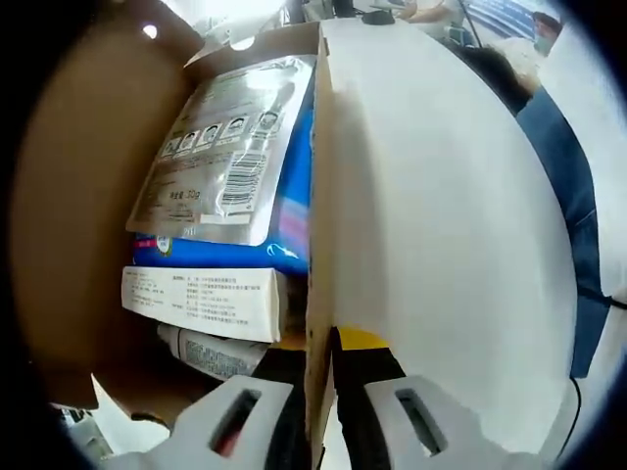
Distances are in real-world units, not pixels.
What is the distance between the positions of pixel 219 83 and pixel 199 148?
85mm

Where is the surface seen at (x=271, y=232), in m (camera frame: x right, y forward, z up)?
(-0.021, 0.081, 0.002)

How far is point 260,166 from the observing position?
3.46 inches

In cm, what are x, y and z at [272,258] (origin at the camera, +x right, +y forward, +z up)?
(-2.0, 8.1, -0.8)

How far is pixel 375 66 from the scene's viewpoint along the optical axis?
20.7cm

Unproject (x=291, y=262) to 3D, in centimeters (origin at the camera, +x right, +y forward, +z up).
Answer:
(-1.3, 8.1, -1.0)

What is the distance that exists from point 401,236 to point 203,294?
126mm

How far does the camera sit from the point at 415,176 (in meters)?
0.151

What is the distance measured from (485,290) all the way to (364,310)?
0.096 m

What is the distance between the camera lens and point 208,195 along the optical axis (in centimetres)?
8.8

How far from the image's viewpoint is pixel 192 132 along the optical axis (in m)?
0.110

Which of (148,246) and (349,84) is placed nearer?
(148,246)

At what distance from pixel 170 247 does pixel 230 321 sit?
58 millimetres

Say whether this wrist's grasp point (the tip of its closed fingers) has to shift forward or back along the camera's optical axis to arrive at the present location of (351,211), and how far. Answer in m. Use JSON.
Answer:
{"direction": "forward", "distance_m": 0.026}

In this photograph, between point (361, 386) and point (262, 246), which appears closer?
point (361, 386)

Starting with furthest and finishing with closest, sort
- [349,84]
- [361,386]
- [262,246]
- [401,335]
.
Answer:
1. [349,84]
2. [401,335]
3. [262,246]
4. [361,386]

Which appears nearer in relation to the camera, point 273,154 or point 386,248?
point 273,154

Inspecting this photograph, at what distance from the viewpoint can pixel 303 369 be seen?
0.066m

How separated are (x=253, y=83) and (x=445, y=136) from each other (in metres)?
0.177

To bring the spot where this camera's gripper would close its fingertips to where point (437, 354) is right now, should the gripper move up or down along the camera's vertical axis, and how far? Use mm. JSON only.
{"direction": "down", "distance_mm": 31}

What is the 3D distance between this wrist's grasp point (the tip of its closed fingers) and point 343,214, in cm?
7.4

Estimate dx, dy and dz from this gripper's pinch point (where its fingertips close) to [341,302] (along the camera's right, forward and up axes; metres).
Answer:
(0.014, 0.007, 0.008)

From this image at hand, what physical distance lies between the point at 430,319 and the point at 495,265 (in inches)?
2.81

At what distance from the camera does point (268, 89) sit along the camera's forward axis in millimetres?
107

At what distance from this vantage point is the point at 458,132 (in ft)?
0.522

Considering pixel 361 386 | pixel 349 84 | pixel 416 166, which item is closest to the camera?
pixel 361 386

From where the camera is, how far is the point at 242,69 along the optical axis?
12.3 centimetres
